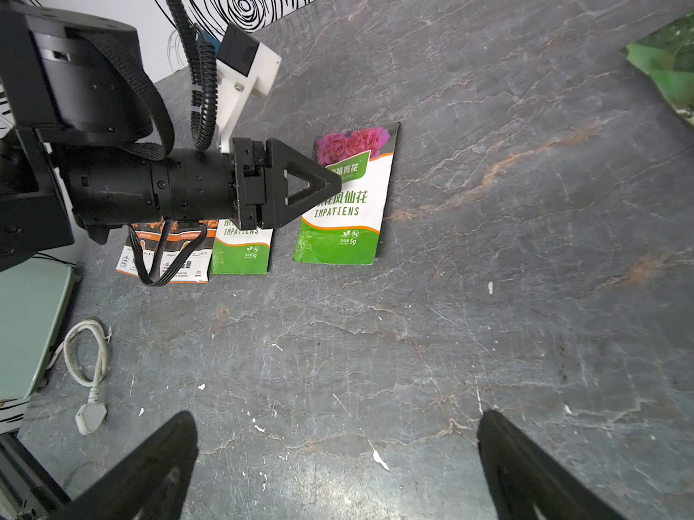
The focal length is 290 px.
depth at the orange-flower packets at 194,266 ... 0.39 meters.
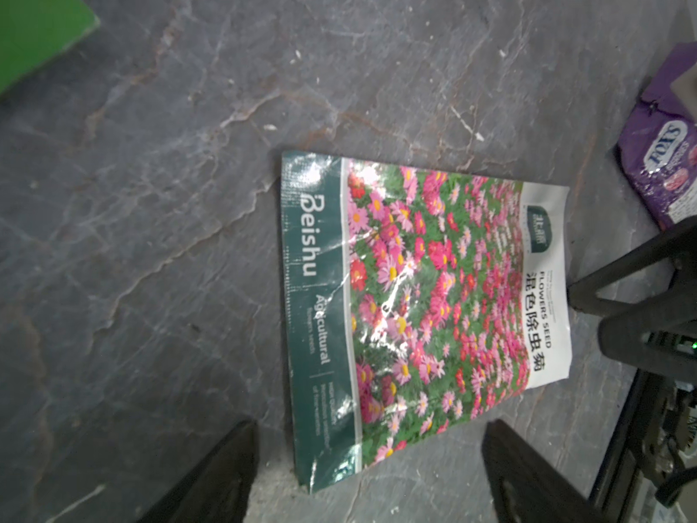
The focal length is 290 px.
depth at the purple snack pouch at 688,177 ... 0.21 meters.
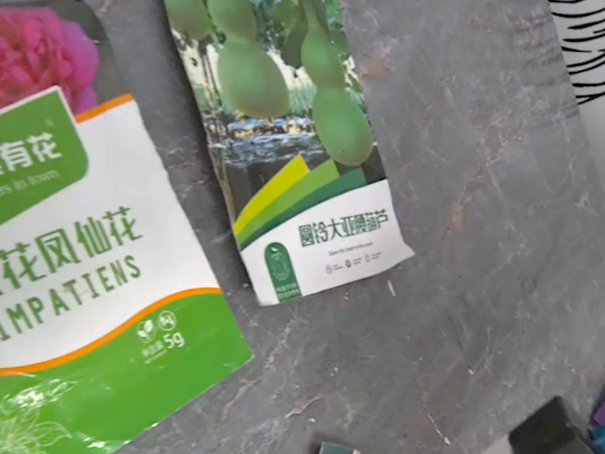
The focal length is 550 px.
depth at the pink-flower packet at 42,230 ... 0.19 meters.
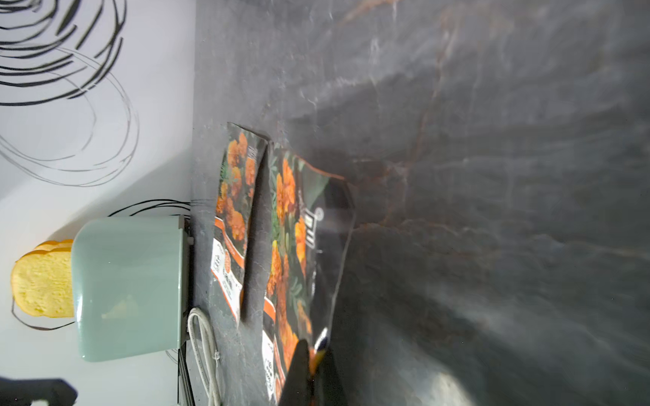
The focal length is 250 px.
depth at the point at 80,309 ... 0.36 meters.
